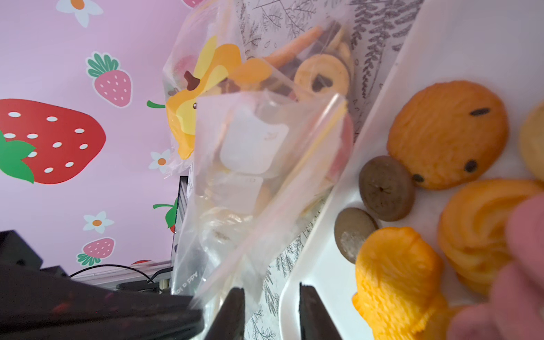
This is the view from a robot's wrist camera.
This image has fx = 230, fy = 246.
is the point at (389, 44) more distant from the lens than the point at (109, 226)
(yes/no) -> no
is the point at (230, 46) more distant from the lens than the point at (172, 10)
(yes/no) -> no
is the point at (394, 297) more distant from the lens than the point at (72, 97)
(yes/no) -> no
